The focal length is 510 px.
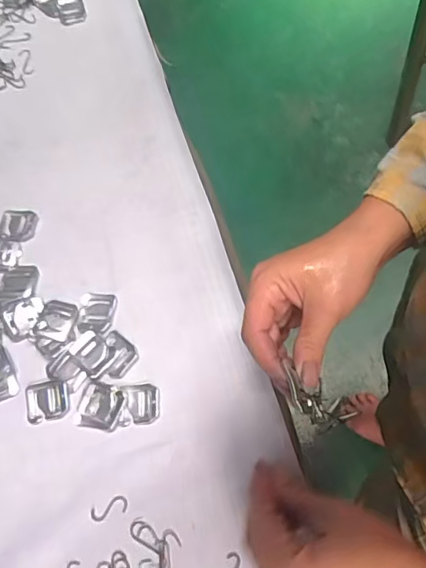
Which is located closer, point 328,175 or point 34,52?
point 34,52

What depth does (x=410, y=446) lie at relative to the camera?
443mm

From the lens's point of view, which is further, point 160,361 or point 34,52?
point 34,52

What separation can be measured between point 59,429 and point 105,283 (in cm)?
12.6

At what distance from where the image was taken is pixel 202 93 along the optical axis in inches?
57.70

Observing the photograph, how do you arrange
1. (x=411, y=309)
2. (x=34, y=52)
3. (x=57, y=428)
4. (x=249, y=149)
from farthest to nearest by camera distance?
(x=249, y=149) → (x=34, y=52) → (x=57, y=428) → (x=411, y=309)

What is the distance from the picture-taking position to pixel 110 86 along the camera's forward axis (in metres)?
0.570

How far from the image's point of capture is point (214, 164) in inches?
54.91

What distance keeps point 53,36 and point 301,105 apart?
1.054 m

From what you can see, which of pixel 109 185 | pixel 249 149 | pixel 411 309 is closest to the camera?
pixel 411 309

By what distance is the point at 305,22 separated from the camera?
1591mm

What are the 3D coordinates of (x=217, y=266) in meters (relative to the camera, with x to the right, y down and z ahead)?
(0.006, -0.017, 0.462)

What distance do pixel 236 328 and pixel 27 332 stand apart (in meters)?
0.179

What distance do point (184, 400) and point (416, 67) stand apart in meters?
1.015

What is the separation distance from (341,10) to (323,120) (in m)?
0.429

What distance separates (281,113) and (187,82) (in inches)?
11.31

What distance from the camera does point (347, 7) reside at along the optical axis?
1616 millimetres

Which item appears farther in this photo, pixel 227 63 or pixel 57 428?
pixel 227 63

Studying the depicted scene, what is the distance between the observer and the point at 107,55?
0.596 m

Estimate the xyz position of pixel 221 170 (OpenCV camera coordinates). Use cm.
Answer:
(2.6, -31.0, 138.2)

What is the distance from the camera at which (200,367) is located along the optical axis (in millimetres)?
436

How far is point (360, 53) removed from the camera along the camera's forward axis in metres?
1.547

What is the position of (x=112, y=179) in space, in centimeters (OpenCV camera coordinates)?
(-9.7, -10.4, 51.8)
